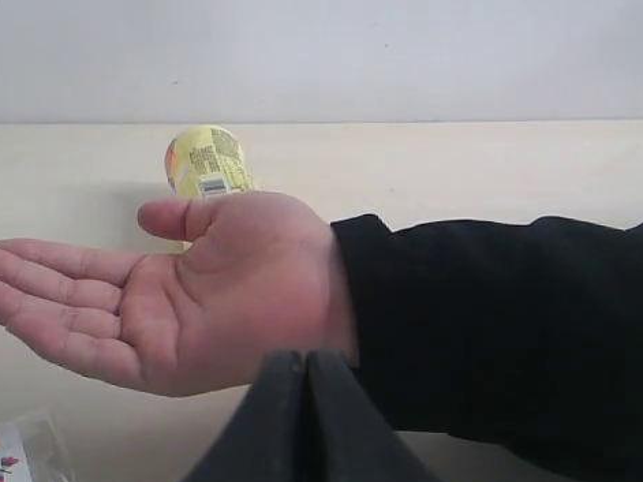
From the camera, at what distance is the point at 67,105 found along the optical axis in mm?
655

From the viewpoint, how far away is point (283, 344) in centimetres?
23.9

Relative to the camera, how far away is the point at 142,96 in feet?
2.143

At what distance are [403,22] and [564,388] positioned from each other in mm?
456

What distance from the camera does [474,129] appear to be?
68.5 centimetres

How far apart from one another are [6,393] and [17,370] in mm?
18

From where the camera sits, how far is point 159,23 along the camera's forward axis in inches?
23.85

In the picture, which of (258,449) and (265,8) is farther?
(265,8)

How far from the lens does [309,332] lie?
0.240 m

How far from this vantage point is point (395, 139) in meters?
0.658

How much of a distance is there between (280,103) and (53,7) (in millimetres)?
225

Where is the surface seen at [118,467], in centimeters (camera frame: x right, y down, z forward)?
(-10.1, 11.2, 33.7)

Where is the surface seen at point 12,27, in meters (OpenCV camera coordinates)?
(-0.281, -0.194, 0.601)

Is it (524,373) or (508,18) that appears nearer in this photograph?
(524,373)

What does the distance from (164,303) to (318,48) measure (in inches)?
16.92

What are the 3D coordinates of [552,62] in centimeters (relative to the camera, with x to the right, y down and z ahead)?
(22.3, -17.3, 65.6)

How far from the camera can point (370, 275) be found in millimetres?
243

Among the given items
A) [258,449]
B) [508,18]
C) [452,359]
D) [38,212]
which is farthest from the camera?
[508,18]

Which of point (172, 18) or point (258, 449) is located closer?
point (258, 449)

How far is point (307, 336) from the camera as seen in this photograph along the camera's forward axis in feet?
0.787

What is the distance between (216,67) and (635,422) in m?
0.504

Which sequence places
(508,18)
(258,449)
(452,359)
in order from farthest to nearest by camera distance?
(508,18) > (452,359) > (258,449)

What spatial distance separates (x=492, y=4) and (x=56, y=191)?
42.0cm
